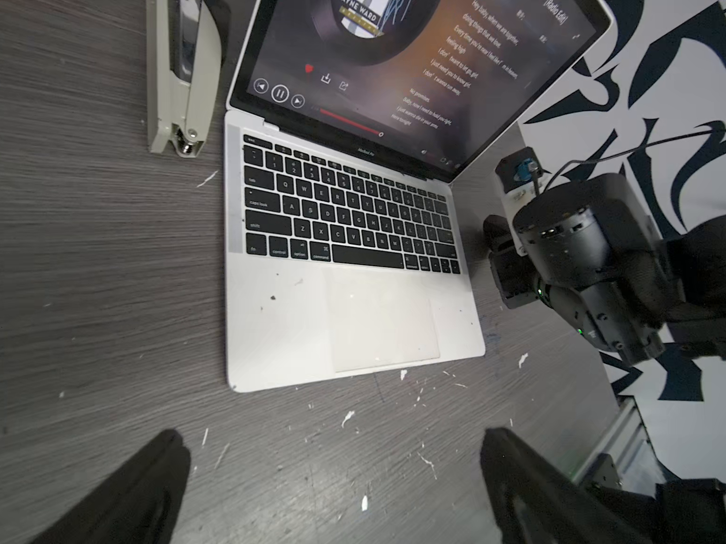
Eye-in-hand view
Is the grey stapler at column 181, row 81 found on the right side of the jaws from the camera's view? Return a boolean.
False
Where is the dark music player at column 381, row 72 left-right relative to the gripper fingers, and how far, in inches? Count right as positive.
1.8
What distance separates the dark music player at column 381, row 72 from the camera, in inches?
10.6
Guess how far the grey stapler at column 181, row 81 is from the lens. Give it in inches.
8.8
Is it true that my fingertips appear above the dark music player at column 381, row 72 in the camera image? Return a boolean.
False
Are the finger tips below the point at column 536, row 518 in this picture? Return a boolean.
False
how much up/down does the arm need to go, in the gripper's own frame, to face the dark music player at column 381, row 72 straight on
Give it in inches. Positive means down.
-4.2
